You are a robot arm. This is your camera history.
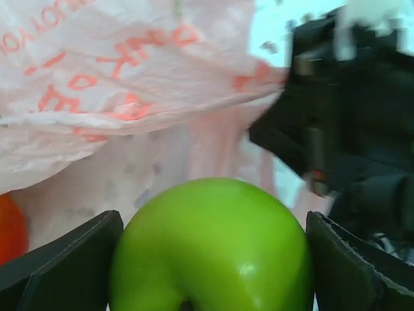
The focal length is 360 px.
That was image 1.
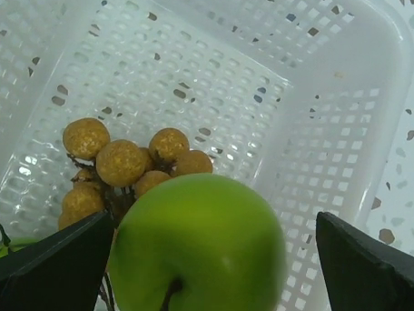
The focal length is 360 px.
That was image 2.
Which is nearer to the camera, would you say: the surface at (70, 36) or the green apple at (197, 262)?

The green apple at (197, 262).

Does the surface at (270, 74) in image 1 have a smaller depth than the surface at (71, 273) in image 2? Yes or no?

No.

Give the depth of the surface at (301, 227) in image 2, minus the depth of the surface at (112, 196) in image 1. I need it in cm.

-5.7 centimeters.

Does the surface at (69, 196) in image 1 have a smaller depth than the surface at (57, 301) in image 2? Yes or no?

No.

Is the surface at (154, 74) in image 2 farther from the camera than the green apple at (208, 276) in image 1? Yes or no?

Yes.

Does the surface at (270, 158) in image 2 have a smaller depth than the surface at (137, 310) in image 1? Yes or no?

No.

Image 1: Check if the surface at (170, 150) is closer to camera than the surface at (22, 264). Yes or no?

No.

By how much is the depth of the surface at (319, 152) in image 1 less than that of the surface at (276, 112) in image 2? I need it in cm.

12.4 centimeters.

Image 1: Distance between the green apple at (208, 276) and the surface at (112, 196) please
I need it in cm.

Approximately 22.5 centimeters.

